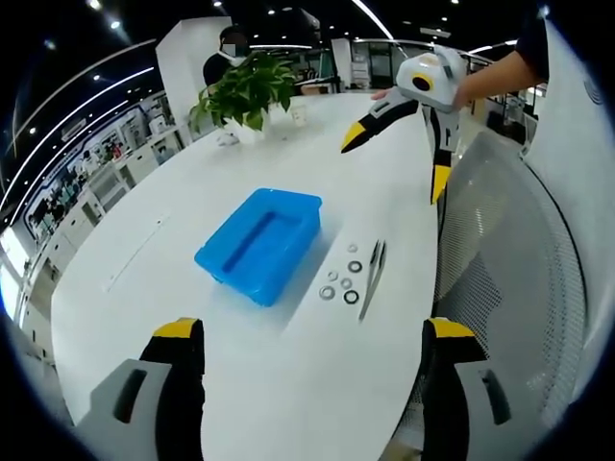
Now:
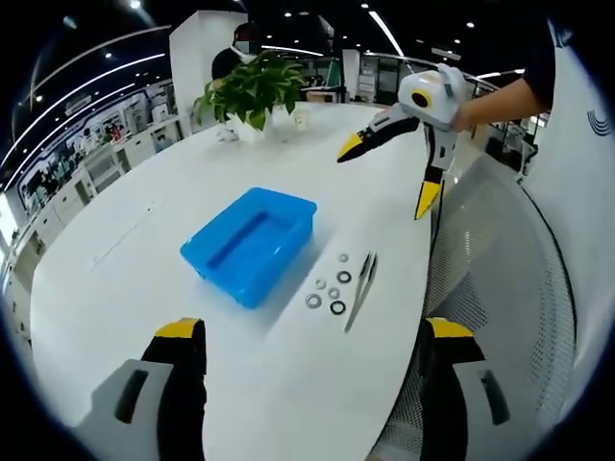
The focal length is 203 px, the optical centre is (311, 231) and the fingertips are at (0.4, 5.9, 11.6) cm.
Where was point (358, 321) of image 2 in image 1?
[371, 308]
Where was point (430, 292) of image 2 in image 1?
[442, 274]
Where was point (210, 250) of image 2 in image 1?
[224, 254]
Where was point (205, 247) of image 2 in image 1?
[218, 252]
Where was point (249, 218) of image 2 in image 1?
[257, 219]
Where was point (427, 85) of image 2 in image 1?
[427, 69]
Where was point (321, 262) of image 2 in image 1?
[331, 254]
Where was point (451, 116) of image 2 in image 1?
[452, 97]
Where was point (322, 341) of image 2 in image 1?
[337, 332]
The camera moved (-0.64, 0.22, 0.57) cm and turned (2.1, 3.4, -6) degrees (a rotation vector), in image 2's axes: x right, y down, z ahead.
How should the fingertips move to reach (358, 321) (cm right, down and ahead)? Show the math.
Match in image 1: (371, 308)
Lens distortion: small
Without the rotation = (371, 308) rotated by (-2.1, -3.4, 6) degrees = (350, 321)
Shift in x = 350 - 358 = -8 px, too small to triangulate
Depth ~ 21.1 cm
Right of the camera ~ 5.3 cm
Down from the camera ~ 10.2 cm
From the fingertips = (right, down, depth) - fingertips = (5.3, 10.2, 21.1) - (0.4, 5.9, 11.6) = (4.9, 4.3, 9.5) cm
Between the fingers? no
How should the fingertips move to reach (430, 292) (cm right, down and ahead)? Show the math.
Match in image 1: (442, 274)
Lens distortion: too large to triangulate
Depth ~ 25.9 cm
Right of the camera ~ 18.1 cm
Down from the camera ~ 9.3 cm
From the fingertips = (right, down, depth) - fingertips = (18.1, 9.3, 25.9) - (0.4, 5.9, 11.6) = (17.7, 3.4, 14.3) cm
Between the fingers? no
